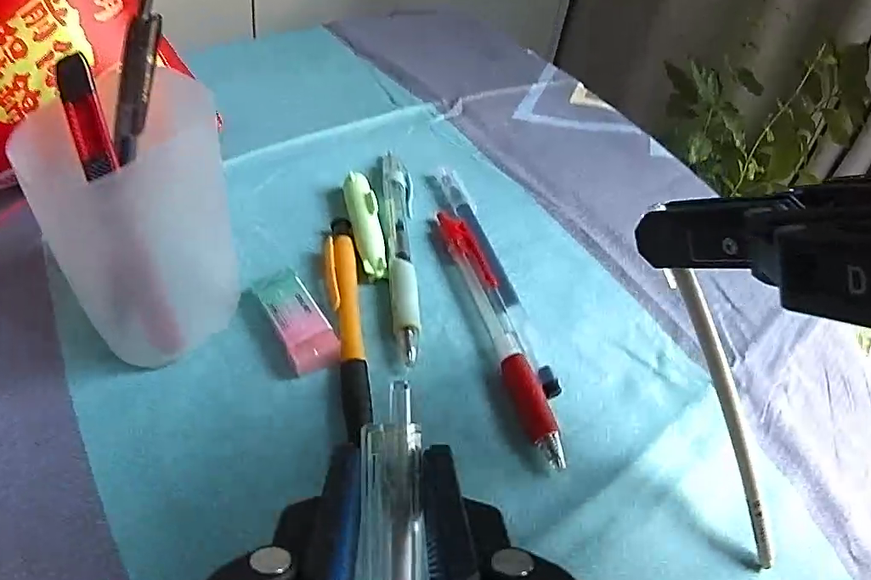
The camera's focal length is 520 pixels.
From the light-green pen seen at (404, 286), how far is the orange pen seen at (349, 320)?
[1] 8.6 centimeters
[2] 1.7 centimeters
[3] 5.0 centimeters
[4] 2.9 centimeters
4
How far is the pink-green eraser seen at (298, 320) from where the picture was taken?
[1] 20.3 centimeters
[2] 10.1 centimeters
1
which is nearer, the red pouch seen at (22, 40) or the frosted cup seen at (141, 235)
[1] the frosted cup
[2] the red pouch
1
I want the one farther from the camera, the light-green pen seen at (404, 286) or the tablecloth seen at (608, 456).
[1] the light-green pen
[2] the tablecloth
1
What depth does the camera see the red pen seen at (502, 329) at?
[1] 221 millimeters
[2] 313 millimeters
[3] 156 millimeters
1
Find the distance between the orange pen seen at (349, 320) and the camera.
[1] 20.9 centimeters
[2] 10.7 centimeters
1
